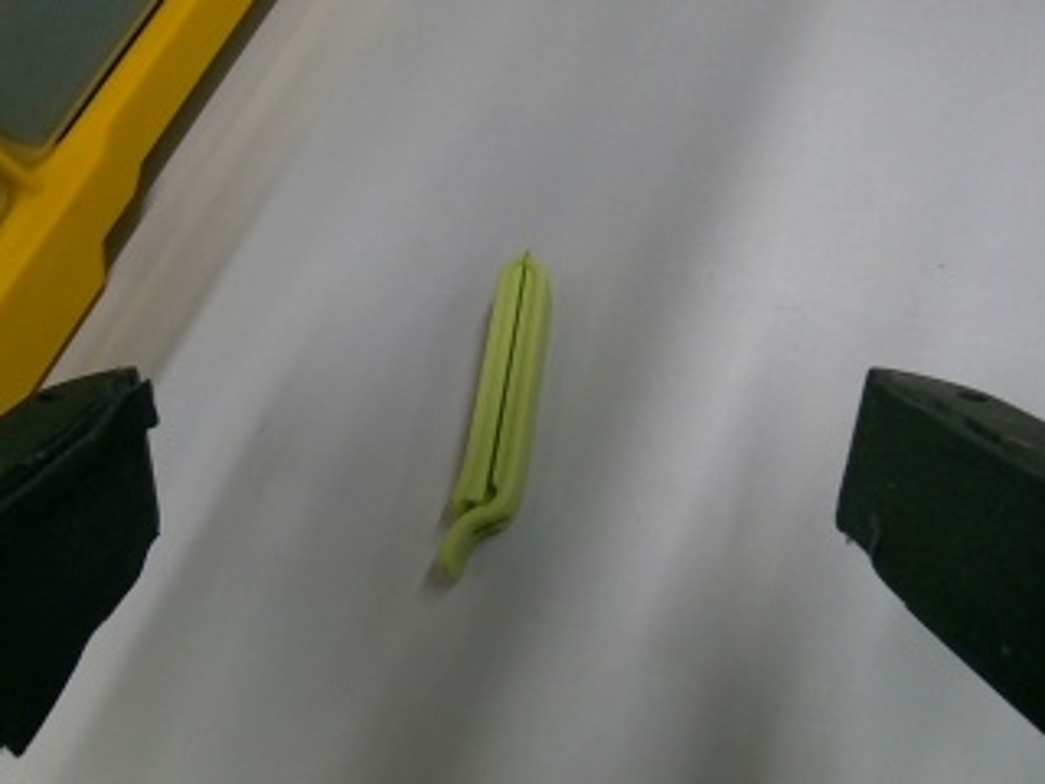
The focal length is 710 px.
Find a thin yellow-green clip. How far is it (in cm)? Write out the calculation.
Pixel: (488, 494)
Endpoints: (477, 539), (538, 261)
Size in the image = √((538 − 477)² + (539 − 261)²) = 285 px
Actual size ≈ 6.0 cm
Distance = focal length × actual size ÷ size in the image = 710 × 6.0 ÷ 285 = 14.9 cm
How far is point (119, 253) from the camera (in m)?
0.196
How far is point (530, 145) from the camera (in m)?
0.175
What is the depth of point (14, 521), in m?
0.066
